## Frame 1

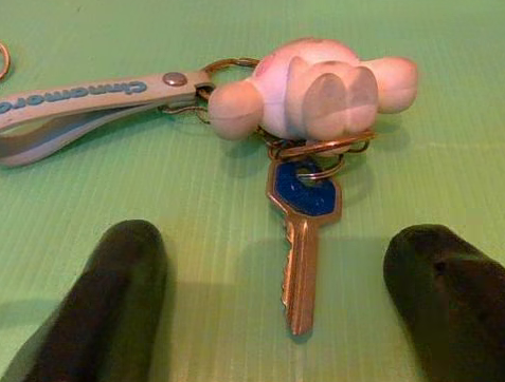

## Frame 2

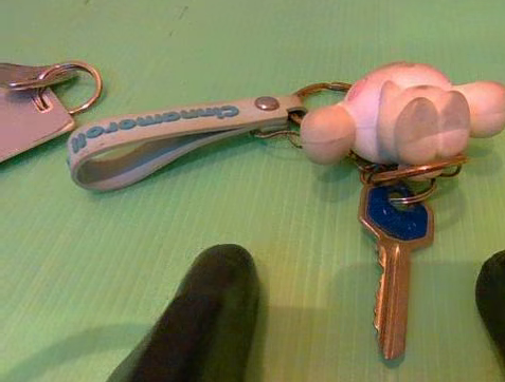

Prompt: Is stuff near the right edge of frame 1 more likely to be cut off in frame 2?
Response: yes

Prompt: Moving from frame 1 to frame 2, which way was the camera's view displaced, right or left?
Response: left

